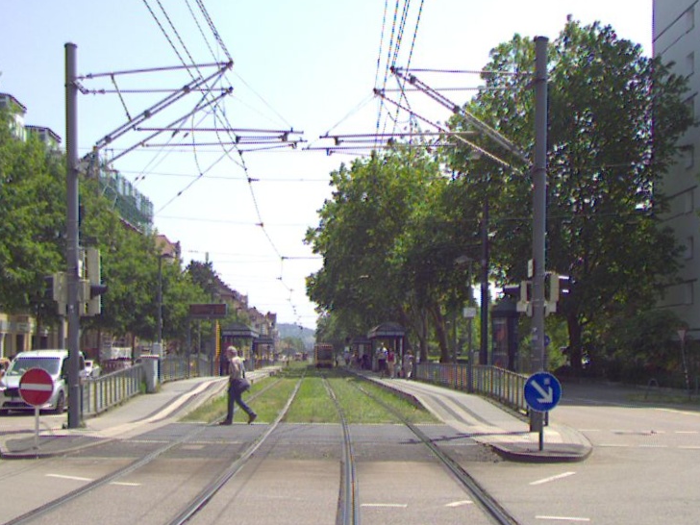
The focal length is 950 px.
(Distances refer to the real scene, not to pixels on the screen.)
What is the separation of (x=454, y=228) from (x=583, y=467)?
50844mm

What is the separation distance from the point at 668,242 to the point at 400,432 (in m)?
44.8

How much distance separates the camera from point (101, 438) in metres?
15.8

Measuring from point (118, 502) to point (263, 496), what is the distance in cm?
155

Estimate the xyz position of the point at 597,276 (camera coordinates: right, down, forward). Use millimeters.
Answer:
(14654, 933, 59051)

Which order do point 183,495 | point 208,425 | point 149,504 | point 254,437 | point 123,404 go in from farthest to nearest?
point 123,404
point 208,425
point 254,437
point 183,495
point 149,504

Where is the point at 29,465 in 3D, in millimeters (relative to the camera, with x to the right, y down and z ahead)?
(-4421, 2690, 12618)

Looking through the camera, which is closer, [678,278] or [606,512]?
[606,512]

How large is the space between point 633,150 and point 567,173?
149 inches

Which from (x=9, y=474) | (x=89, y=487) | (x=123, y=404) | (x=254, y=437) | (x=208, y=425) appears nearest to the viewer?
(x=89, y=487)

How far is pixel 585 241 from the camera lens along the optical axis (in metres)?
59.6

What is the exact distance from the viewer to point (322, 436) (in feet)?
58.2

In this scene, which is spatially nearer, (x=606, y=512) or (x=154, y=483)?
(x=606, y=512)

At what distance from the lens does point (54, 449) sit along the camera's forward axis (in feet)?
45.8

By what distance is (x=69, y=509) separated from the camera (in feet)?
29.2

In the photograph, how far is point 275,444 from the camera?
52.1 feet

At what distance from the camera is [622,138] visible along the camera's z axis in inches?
2291

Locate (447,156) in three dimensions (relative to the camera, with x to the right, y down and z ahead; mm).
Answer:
(7575, -8079, 78656)

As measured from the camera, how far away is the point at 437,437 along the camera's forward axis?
57.3 ft

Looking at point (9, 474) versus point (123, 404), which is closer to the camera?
point (9, 474)

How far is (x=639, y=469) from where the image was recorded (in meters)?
12.8

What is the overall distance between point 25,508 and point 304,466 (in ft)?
14.9

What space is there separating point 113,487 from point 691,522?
19.8ft
